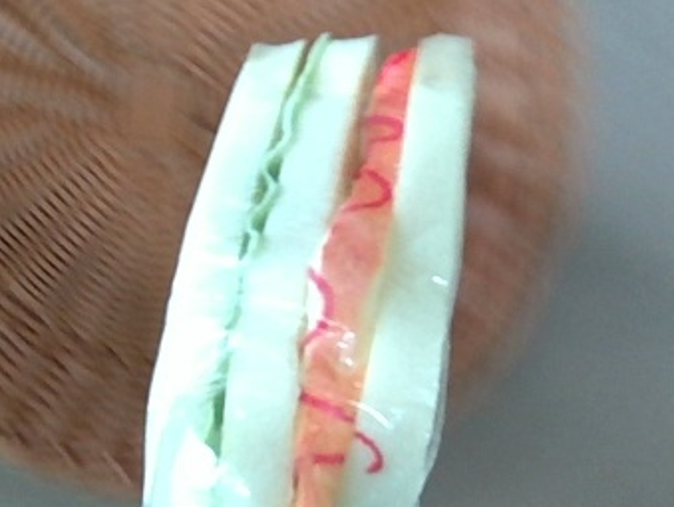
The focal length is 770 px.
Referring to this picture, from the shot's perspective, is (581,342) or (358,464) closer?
(358,464)

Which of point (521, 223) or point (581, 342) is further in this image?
point (581, 342)

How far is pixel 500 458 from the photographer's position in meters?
0.331

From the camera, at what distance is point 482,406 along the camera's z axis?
326 mm

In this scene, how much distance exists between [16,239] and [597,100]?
0.238 metres

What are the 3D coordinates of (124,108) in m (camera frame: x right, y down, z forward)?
(-0.082, -0.056, 0.301)

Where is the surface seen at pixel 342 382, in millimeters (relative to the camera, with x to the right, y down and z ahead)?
(1, 20, 121)

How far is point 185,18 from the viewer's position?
28.9 cm

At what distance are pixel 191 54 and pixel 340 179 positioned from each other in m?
0.169

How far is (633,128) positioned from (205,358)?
217 mm

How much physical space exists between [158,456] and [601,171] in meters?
0.222

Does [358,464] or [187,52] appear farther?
[187,52]

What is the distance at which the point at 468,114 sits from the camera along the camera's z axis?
6.04 inches

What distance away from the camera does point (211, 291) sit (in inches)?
5.25

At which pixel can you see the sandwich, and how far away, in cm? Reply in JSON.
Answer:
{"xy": [315, 428], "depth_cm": 11.8}

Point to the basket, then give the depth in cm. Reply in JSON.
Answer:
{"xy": [6, 128], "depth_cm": 31.1}

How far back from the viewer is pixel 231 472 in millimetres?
116

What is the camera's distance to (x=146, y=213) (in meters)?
0.312

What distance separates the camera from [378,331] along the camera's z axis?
0.412ft
